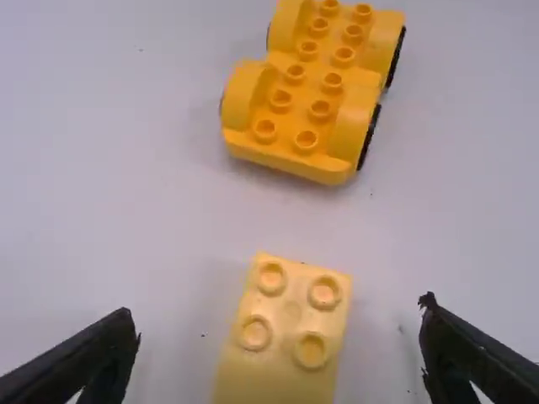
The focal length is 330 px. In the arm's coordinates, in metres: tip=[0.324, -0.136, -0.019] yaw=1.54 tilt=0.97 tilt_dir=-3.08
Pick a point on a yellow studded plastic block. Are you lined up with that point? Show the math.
Yellow studded plastic block: pixel (280, 359)
Spot straight below the gripper: (278, 324)
Offset right in the image ≈ 0.001 m
Offset up in the image ≈ -0.010 m
Image right, in the arm's axes = (cos(yaw), sin(yaw)) = (cos(1.54), sin(1.54)) = (0.031, 1.000)
Image up, in the arm's axes = (-sin(yaw), cos(yaw)) = (-1.000, 0.031)
Move = offset right × image right + offset up × image up = 0.001 × (0.031, 1.000) + (-0.010) × (-1.000, 0.031) = (0.010, 0.001) m
New position = tip + move = (0.324, -0.136) + (0.010, 0.001) = (0.334, -0.135) m
Distance to move = √(0.010² + 0.001²) = 0.010 m
Lined up (within 0.02 m)? 0.010 < 0.02, so yes
